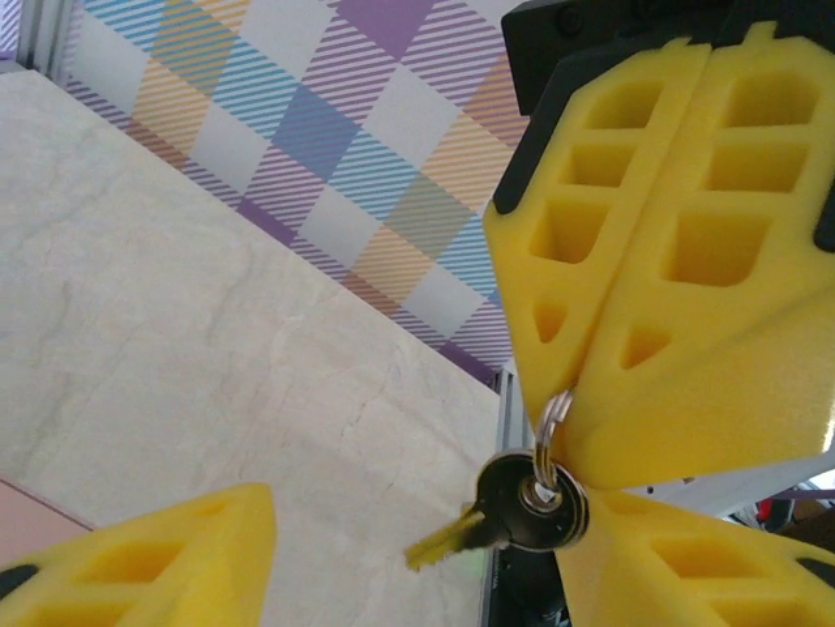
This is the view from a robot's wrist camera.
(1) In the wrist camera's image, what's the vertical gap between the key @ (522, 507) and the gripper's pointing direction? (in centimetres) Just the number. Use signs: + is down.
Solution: -1.9
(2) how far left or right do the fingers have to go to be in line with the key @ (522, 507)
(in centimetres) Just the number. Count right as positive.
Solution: 1.4
